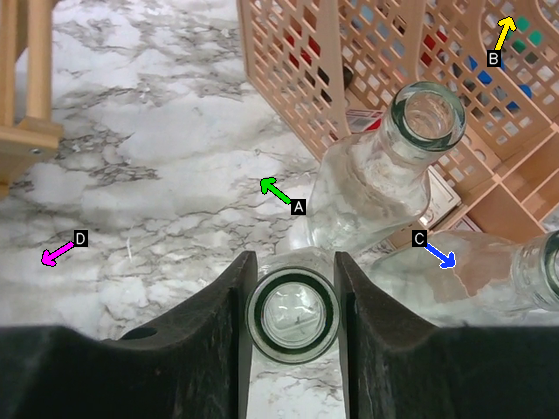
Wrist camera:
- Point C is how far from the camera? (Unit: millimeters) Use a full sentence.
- The camera is separated from point C by 190 millimetres.
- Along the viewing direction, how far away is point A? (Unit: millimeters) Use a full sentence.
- Point A sits 399 millimetres from the camera.
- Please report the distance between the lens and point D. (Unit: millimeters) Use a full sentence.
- From the viewpoint of this photo, point D is 379 millimetres away.
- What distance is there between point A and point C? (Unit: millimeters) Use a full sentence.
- Point A and point C are 241 millimetres apart.
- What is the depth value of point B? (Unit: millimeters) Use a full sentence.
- Looking through the camera, point B is about 376 millimetres away.
